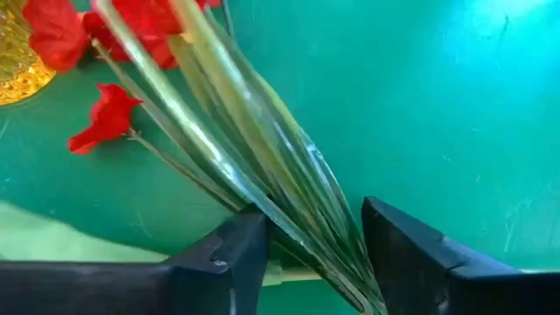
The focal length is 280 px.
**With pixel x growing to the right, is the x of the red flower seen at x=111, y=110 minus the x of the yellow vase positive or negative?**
positive

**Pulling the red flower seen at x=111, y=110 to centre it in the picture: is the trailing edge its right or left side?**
left

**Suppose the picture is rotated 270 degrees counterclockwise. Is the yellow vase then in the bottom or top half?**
top

